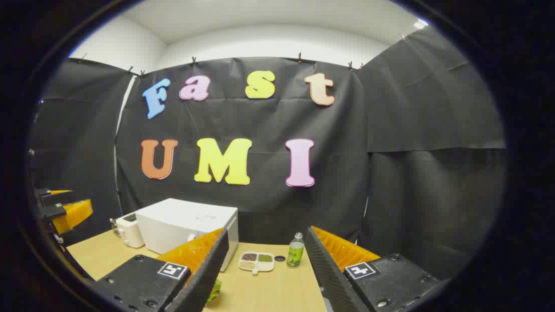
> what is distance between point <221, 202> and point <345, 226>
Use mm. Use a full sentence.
Measured in 3D, the distance from point <221, 202> to point <345, 226> is 826 millimeters.
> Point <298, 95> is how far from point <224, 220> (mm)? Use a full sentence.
The real-world distance between point <224, 220> and point <298, 95> is approximately 916 millimeters.
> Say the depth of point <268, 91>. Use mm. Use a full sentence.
From the look of it, point <268, 91> is 986 millimeters from the camera.
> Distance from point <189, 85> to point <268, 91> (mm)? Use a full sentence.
The 3D distance between point <268, 91> and point <189, 85> comes to 590 millimeters.
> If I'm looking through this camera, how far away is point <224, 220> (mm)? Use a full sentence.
In camera coordinates, point <224, 220> has a depth of 573 millimeters.
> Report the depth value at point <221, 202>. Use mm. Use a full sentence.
From the look of it, point <221, 202> is 919 millimeters from the camera.
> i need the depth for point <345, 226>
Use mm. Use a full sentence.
The camera's distance to point <345, 226> comes out to 898 millimeters.
